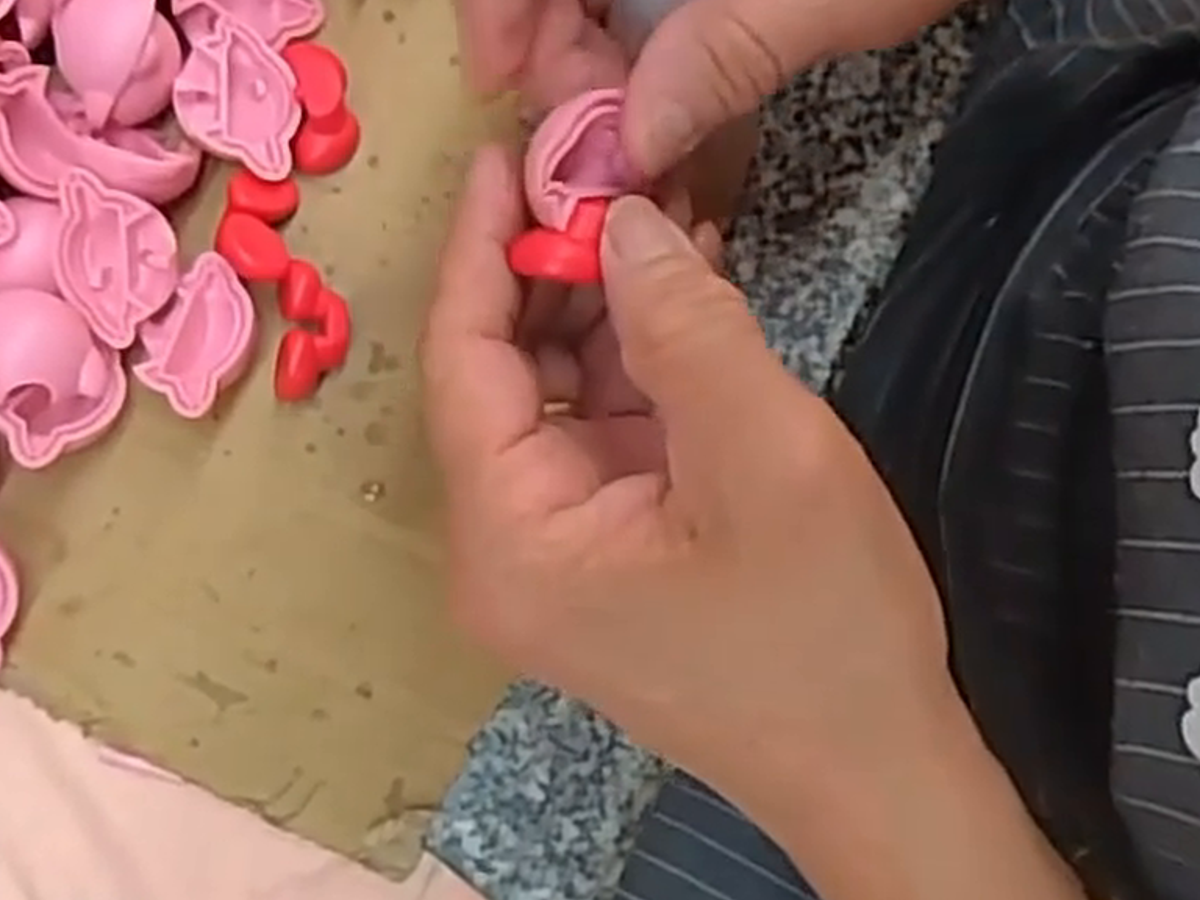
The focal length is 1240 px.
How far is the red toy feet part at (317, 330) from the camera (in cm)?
28.1
